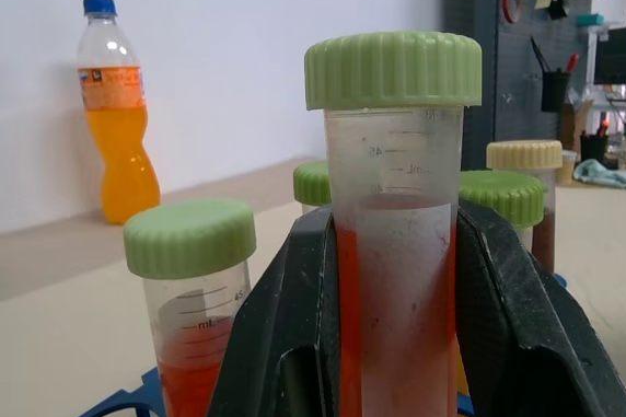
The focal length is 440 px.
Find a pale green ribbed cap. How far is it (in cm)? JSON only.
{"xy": [380, 69], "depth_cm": 7.1}
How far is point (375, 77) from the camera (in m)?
0.071
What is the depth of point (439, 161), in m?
0.078
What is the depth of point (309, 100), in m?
0.081
